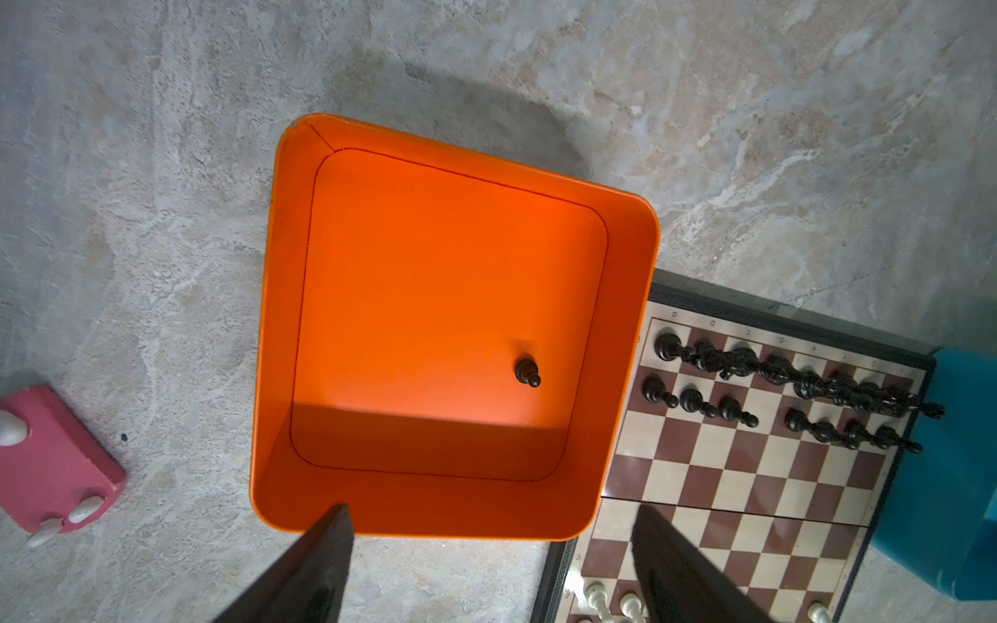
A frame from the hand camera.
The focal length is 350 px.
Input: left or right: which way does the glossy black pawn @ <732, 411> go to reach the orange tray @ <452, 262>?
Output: Left.
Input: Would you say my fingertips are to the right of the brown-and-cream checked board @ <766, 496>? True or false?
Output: False.
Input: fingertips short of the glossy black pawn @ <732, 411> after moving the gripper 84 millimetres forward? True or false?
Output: True.
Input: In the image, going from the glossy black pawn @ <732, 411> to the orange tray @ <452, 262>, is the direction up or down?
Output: Up.
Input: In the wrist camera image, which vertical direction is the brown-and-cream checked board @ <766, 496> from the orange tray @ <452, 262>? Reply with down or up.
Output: Down.
